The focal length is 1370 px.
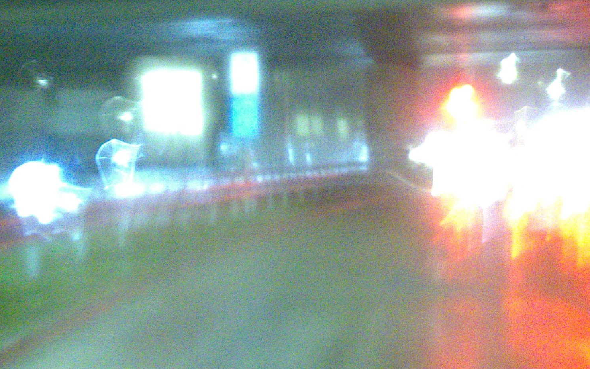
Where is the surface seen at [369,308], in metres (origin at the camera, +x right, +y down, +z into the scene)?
(0.77, 1.26, 14.06)

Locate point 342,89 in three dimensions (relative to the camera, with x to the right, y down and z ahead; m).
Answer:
(1.03, -2.04, 29.55)

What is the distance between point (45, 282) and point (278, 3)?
21.3m

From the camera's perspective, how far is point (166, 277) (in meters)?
16.1

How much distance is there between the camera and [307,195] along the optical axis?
29561 mm

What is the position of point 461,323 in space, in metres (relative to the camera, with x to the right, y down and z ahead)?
(1.64, 1.35, 13.43)

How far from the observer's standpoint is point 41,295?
13417mm

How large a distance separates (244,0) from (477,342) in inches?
733

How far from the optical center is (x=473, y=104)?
66233 mm

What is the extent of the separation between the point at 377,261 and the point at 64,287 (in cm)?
619

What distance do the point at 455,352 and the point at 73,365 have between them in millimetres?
3139

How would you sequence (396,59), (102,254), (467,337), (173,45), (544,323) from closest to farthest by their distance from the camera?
(467,337) < (544,323) < (102,254) < (173,45) < (396,59)

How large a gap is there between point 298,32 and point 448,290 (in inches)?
543

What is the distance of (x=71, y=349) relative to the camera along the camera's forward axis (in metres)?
10.7

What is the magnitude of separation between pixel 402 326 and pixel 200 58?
17.6 m

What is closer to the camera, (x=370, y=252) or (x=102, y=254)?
(x=102, y=254)

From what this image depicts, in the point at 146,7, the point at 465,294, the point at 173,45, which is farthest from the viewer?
the point at 146,7

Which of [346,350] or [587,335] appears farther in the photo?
[587,335]

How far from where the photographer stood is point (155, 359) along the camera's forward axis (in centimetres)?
1038

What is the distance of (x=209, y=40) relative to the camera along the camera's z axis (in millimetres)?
29398

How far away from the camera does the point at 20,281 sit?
48.5ft

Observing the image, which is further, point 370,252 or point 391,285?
point 370,252

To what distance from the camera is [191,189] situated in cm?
2938
